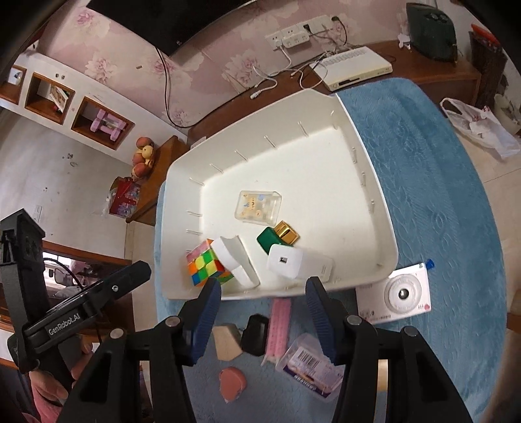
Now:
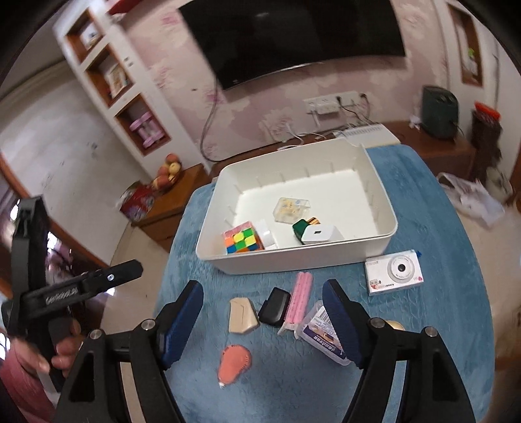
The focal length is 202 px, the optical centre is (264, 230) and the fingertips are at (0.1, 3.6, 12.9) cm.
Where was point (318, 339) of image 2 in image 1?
[299, 378]
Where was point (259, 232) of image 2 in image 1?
[219, 256]
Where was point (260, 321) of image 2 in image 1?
[243, 350]
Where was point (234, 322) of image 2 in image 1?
[220, 350]
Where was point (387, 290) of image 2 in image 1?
[382, 323]
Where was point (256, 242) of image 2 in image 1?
[218, 270]
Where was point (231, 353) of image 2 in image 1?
[227, 374]
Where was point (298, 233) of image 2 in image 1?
[264, 250]
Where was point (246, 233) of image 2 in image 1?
[206, 257]
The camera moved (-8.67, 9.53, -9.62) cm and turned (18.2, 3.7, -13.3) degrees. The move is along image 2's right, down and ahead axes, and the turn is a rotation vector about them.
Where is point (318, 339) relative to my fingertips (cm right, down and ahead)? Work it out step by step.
Match in image 1: (299, 378)
Lens distortion: too large to triangulate
Depth by eye ≈ 22.4 cm
Right of the camera ≈ 7.0 cm
Down from the camera ≈ 13.9 cm
From the fingertips = (right, down, depth) - fingertips = (7.0, 13.9, 22.4) - (0.1, 3.6, 12.9) = (6.9, 10.3, 9.5) cm
Between the fingers? no
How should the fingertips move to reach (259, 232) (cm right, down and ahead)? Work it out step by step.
Match in image 1: (219, 256)
Lens distortion: small
Without the rotation = (219, 256) rotated by (-18.2, -3.7, 13.3) degrees = (187, 312)
Shift in y = 312 - 232 = 80 px
Pixels from centre = 312 - 230 = 82 px
Depth = (focal length * move down - pixels from centre * move ahead) / shift = (202 * 9.53 - 82 * (-9.62)) / 80 = (1925.06 - (-788.84)) / 80 = 2713.9 / 80 = 33.9 cm
Right of the camera ≈ -0.7 cm
Down from the camera ≈ 0.5 cm
From the fingertips = (right, down, depth) - fingertips = (-0.7, 0.5, 33.9) - (0.1, 3.6, 12.9) = (-0.8, -3.1, 21.0) cm
Between the fingers? no
